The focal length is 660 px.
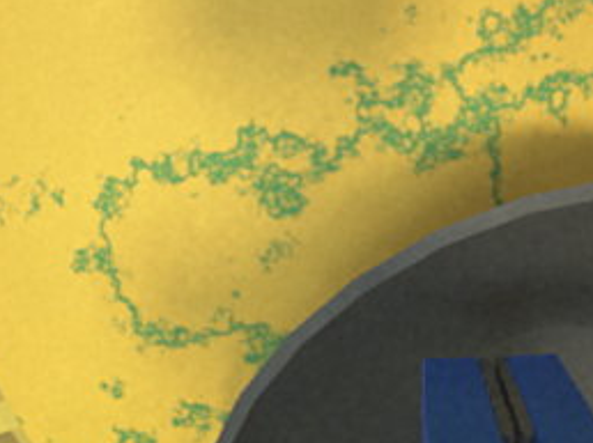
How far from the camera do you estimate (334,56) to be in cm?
15.2

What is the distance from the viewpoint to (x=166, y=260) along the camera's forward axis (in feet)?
0.562

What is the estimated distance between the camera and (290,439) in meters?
0.153

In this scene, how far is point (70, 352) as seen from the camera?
0.183 meters

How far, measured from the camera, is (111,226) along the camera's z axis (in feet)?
0.557

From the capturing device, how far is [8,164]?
0.167m

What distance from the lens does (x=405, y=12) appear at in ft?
0.482

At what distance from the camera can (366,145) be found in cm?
15.7
